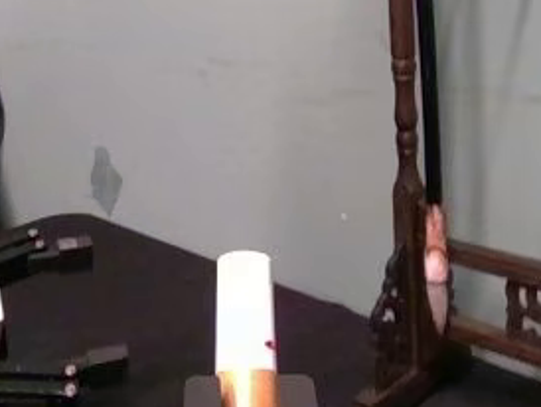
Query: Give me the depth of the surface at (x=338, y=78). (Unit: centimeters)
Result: about 53.6 cm
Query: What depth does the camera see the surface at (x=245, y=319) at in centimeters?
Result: about 16.6 cm
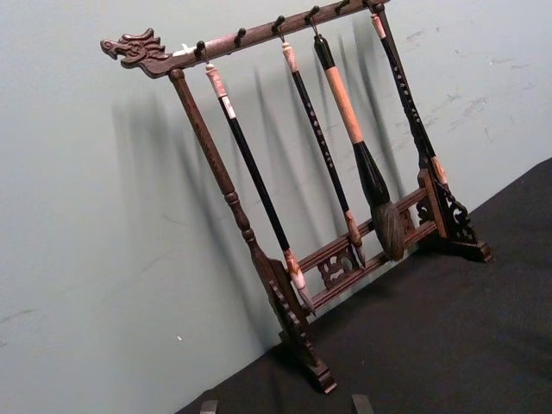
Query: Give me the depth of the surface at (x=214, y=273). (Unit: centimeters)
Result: about 38.6 cm
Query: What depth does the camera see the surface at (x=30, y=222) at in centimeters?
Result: about 31.8 cm
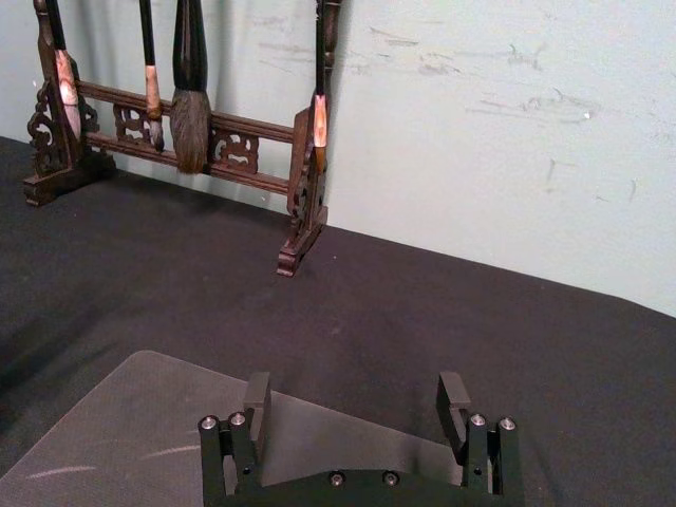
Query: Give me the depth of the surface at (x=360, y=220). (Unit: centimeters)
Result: about 40.6 cm
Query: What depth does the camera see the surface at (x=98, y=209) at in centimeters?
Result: about 39.1 cm
